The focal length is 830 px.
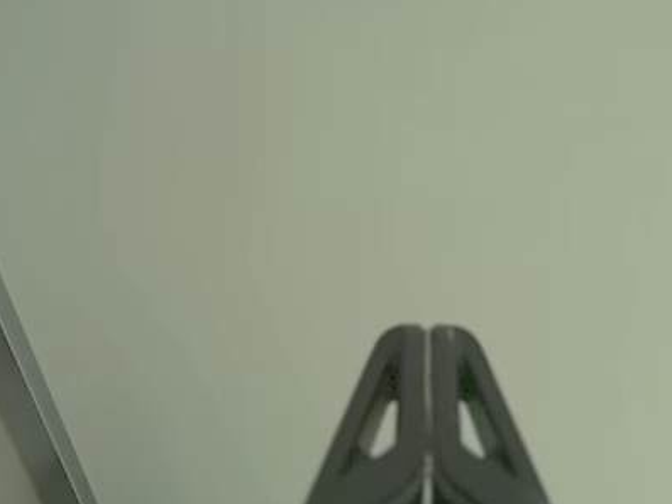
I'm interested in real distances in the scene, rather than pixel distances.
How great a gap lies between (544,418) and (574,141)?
266 millimetres

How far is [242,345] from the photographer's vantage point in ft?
2.397

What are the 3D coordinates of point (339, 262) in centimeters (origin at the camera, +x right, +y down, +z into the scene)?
(0.5, 0.9, 67.3)

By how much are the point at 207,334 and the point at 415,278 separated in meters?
0.195

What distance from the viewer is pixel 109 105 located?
0.636 meters

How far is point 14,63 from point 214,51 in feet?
0.502

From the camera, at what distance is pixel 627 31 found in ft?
1.770

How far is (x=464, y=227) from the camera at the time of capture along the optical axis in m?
0.638

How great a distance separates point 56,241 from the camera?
70.8cm

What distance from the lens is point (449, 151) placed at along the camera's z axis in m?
0.607

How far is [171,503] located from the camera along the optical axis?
852mm

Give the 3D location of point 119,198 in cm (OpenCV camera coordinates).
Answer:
(-17.0, -4.2, 67.5)

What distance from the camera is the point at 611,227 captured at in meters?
0.614

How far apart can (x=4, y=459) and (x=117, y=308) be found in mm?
251

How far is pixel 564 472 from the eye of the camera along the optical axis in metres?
0.749

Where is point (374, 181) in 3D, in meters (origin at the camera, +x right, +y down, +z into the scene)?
(0.031, -0.054, 0.631)

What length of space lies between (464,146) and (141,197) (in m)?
0.259
